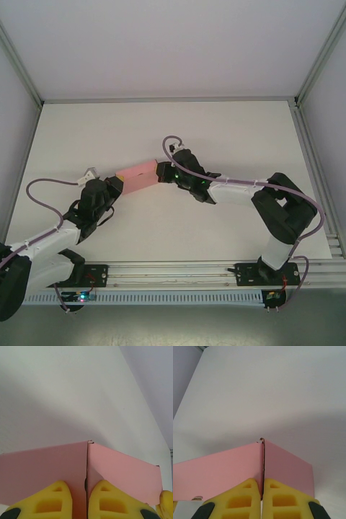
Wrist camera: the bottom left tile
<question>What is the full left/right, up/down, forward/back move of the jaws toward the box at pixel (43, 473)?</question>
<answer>2.4 cm left, 0.4 cm up and 1.1 cm forward.</answer>
